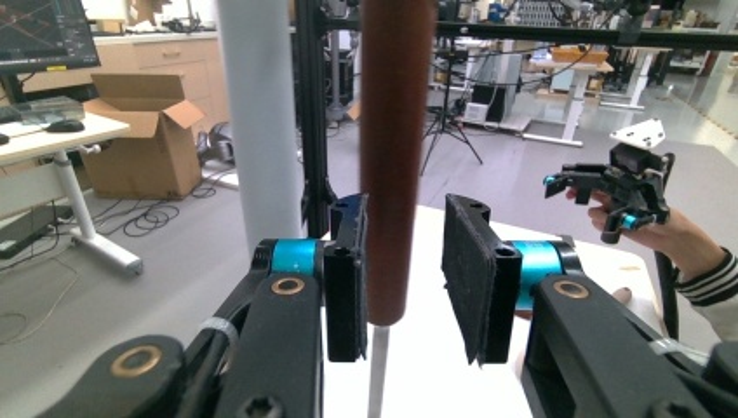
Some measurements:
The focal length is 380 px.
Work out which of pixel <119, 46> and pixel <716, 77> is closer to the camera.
pixel <119, 46>
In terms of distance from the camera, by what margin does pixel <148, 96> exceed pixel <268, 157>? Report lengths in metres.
2.10
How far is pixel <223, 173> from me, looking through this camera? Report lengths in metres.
2.50
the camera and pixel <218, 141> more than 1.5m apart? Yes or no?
Yes
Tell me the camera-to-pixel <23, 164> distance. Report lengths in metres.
1.58
